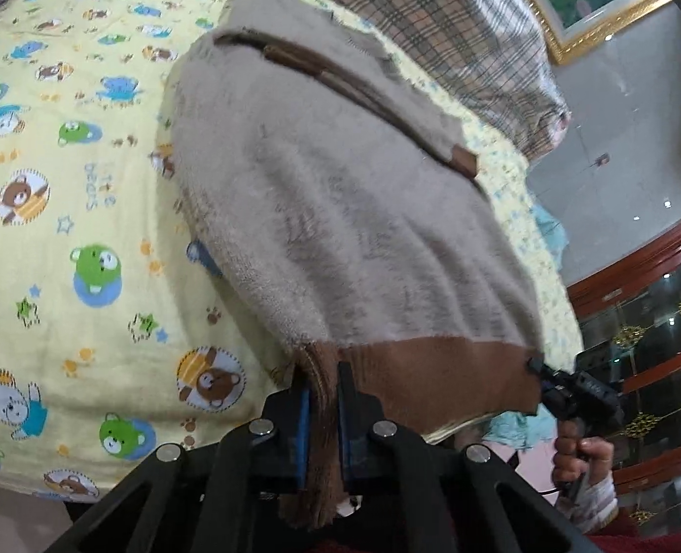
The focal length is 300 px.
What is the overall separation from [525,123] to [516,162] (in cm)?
14.8

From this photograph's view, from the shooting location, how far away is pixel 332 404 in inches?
3.83

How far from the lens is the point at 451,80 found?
0.63 meters

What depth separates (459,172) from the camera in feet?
1.37

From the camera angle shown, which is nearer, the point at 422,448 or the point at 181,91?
the point at 422,448

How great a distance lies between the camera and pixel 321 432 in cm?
9.4

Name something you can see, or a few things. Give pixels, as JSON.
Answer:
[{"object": "wooden glass cabinet", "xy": [655, 354]}, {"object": "yellow bear-print sheet", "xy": [58, 236]}, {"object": "plaid pillow", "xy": [458, 24]}, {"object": "small beige knitted sweater", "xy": [340, 216]}]

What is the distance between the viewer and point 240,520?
4.3 centimetres

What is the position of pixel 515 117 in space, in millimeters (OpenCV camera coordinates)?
(580, -525, 784)

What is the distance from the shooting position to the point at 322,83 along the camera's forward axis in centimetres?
27.5

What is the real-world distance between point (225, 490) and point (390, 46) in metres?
0.70

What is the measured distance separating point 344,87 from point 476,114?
68.5 centimetres

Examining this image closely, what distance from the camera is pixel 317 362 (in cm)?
10.8

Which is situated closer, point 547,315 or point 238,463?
point 238,463

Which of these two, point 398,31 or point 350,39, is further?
point 398,31

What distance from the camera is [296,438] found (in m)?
0.07

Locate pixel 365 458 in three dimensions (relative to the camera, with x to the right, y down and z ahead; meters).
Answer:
(0.007, 0.047, 0.069)

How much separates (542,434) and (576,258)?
6.695 ft
